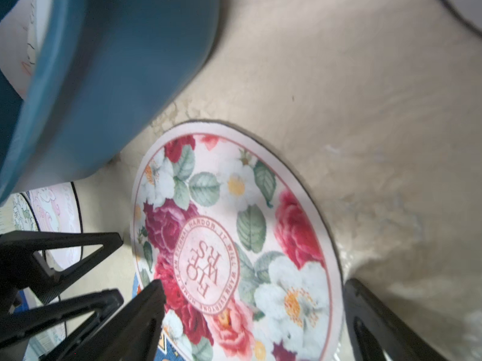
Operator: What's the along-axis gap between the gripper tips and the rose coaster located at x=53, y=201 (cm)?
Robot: About 19 centimeters along the axis.
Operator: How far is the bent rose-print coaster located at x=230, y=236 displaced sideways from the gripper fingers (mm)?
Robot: 16 millimeters to the left or so.
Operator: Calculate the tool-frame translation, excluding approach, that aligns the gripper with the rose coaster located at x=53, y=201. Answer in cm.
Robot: You'd move 29 centimeters to the left and 7 centimeters down.
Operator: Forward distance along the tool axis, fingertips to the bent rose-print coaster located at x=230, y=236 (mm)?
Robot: About 39 millimeters.
